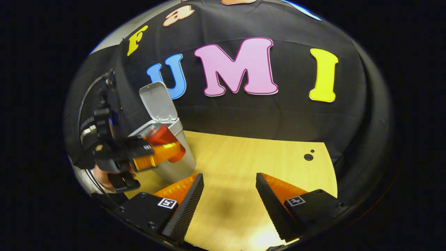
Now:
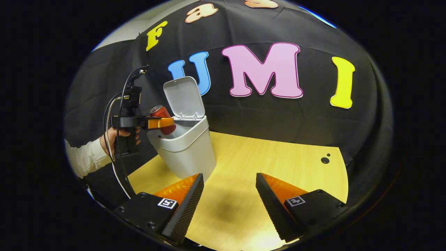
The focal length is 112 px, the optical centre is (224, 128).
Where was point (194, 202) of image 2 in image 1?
on the gripper
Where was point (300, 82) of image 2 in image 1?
[274, 77]
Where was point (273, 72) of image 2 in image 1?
[245, 69]
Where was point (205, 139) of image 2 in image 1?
[180, 140]
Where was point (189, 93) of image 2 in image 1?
[162, 97]
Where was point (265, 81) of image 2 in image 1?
[238, 78]
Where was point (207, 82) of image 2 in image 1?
[183, 84]
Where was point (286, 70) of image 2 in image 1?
[259, 66]
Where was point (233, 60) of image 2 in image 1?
[205, 60]
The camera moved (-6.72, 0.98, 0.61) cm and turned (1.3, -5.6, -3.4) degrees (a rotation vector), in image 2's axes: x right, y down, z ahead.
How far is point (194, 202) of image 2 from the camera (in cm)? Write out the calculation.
Same point in image 1: it moves with the camera, so can't triangulate
Depth ≈ 9.1 cm
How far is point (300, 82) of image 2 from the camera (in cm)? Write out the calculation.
Same point in image 1: (274, 77)
Lens distortion: too large to triangulate
Depth ≈ 35.4 cm
